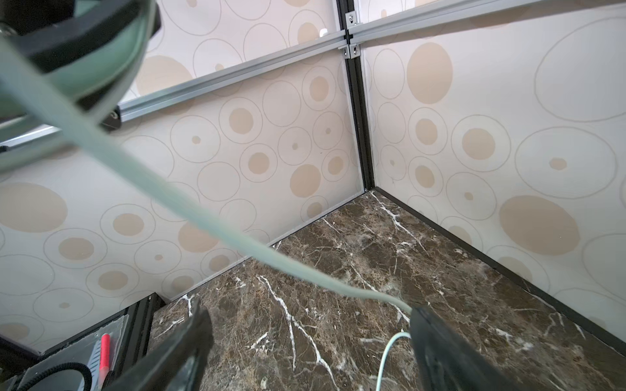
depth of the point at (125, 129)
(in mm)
452
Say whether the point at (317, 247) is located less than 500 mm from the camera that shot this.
no
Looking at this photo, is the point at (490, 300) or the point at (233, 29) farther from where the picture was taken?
point at (233, 29)
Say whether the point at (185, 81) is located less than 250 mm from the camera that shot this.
no
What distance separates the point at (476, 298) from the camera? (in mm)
396
